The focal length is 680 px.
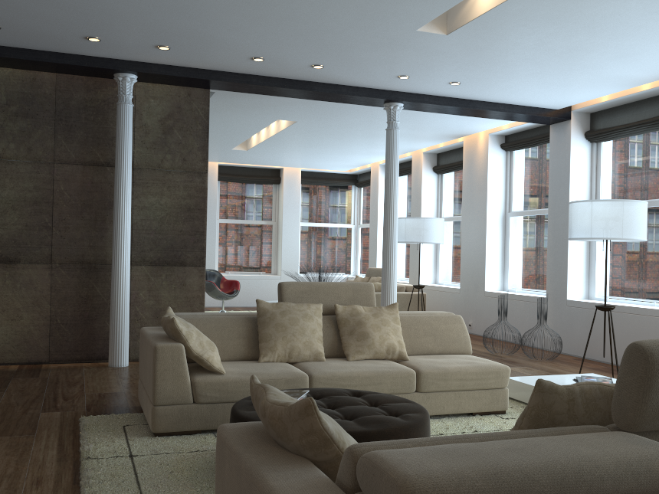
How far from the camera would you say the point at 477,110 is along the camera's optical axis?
8.03 meters

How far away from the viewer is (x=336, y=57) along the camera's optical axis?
633 cm

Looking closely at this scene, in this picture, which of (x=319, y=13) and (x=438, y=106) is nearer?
(x=319, y=13)

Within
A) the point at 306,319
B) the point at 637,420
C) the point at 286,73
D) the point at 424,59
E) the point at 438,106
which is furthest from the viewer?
the point at 438,106

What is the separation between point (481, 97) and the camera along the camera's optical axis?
7.81m

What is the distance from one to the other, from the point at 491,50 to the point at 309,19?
172 centimetres

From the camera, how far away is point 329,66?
6.65 metres

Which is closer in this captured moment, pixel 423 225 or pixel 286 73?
pixel 286 73

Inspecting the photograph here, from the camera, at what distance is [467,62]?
6417 mm

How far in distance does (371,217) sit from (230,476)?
12129 millimetres

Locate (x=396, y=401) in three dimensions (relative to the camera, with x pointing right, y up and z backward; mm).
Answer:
(371, -857, -3759)

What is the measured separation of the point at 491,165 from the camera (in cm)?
1011

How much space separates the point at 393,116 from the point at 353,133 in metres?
2.60

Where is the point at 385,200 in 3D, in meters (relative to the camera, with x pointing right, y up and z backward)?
(0.64, 0.53, -7.74)

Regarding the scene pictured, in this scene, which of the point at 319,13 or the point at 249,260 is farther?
the point at 249,260

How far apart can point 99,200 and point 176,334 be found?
126 inches

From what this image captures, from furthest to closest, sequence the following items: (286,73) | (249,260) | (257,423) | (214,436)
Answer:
1. (249,260)
2. (286,73)
3. (214,436)
4. (257,423)

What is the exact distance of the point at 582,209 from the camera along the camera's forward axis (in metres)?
6.39

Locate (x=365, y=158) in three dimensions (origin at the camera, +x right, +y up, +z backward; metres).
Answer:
(0.67, 1.68, -12.86)

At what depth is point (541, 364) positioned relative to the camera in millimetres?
7500

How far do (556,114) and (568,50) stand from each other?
2455 millimetres

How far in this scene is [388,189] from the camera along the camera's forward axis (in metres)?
7.73

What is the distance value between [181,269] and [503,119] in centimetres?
435
